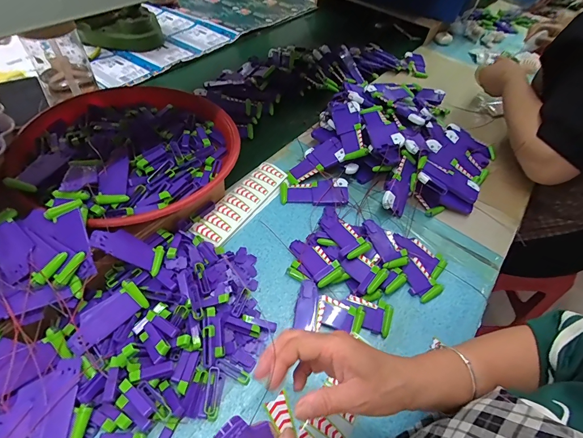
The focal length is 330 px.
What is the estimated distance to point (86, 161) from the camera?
46.1 centimetres

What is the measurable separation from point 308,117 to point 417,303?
464 millimetres

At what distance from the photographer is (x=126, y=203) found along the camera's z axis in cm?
42.9

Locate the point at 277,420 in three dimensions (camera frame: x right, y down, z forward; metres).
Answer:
(-0.011, 0.161, 0.262)

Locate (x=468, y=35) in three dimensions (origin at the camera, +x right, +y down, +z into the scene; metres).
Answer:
(0.595, -0.616, 1.097)

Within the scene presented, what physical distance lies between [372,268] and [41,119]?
0.566m

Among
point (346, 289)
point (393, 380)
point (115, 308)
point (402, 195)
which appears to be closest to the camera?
point (393, 380)

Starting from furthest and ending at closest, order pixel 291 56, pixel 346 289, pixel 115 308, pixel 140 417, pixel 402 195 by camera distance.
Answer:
pixel 291 56 → pixel 402 195 → pixel 346 289 → pixel 115 308 → pixel 140 417

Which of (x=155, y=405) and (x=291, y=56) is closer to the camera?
(x=155, y=405)

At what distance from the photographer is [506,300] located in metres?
1.145

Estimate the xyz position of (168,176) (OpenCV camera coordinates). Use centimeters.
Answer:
(-17.3, -6.0, 45.9)

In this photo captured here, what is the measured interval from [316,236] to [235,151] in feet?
0.596

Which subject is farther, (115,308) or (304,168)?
(304,168)

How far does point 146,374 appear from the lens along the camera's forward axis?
35.1cm

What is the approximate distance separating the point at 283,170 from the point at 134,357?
0.380 m

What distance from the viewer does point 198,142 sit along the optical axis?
0.524 meters

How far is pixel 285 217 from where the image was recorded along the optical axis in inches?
21.66

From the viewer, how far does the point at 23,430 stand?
1.040ft

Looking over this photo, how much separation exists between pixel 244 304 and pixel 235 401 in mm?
115

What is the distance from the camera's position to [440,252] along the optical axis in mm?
538

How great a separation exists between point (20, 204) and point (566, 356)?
2.077 feet

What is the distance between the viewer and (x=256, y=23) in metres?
1.040

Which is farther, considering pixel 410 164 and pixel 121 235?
pixel 410 164
